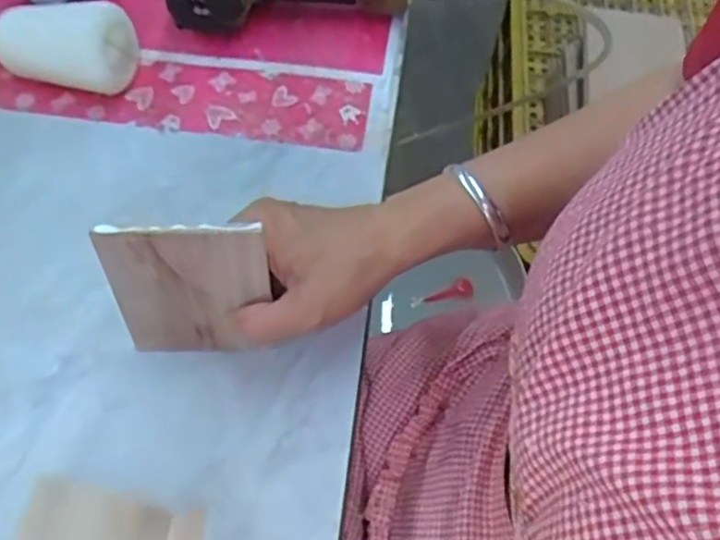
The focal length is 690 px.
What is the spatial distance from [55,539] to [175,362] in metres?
0.126

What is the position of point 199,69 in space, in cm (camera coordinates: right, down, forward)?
(-13.2, -16.4, 56.4)

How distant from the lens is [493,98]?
50.51 inches

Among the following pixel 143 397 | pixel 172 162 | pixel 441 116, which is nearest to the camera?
pixel 143 397

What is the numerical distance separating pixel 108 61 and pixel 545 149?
33.9 centimetres

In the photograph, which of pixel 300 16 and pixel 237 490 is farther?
pixel 300 16

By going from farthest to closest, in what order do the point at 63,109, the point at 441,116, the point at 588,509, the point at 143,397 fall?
the point at 441,116
the point at 63,109
the point at 143,397
the point at 588,509

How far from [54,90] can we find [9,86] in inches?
1.59

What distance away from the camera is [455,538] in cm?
40.2

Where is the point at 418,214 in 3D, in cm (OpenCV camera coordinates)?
(3.4, -3.2, 39.8)

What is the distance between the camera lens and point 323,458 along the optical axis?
1.347ft

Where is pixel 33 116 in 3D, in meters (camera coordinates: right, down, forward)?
(-0.248, -0.116, 0.522)

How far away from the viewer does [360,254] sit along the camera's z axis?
377 mm

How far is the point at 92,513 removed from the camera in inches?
13.36

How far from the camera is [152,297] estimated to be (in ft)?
1.259

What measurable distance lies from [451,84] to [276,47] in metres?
1.072

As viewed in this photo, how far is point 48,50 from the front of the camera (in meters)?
0.550

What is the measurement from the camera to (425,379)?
495 mm

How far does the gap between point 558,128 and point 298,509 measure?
0.271 m

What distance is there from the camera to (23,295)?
455mm

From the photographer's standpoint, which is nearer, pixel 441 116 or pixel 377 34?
pixel 377 34

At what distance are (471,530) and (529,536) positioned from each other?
0.499 feet
